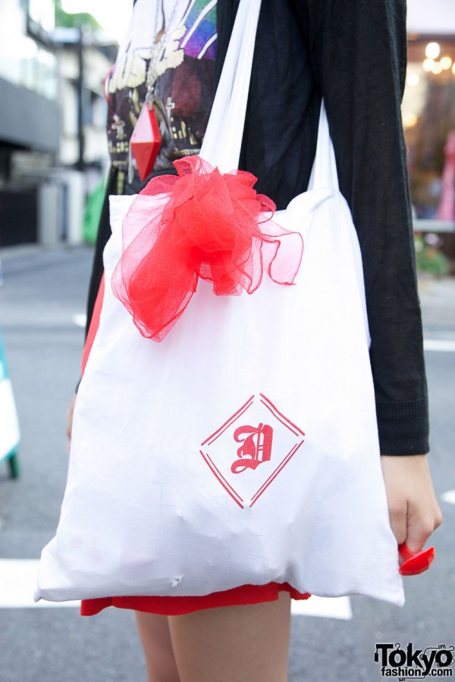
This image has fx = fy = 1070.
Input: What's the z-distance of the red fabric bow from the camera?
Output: 103.4 cm
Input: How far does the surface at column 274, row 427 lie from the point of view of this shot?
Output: 102.5 cm
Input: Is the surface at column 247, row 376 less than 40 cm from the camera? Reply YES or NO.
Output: NO
